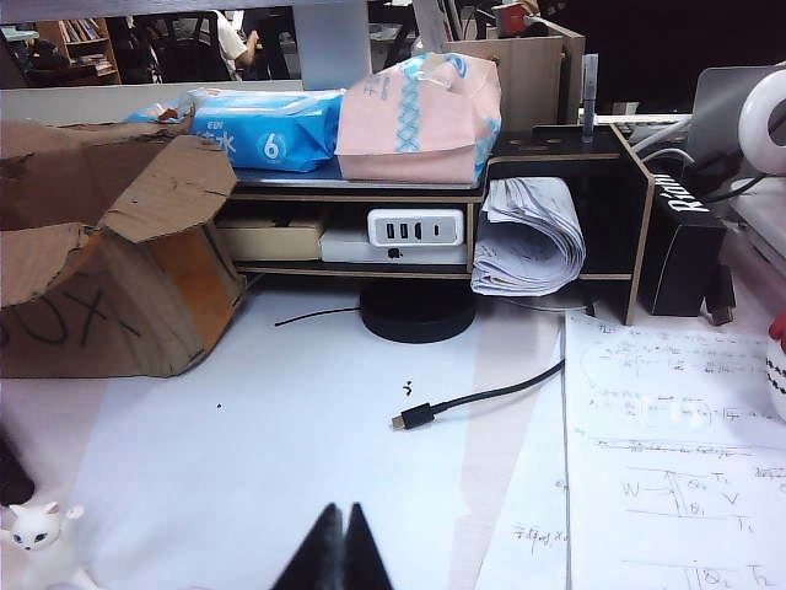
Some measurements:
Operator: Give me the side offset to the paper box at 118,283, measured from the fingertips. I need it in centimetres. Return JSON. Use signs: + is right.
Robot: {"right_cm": -17}
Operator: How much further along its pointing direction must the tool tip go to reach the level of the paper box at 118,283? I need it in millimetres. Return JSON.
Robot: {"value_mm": 238}
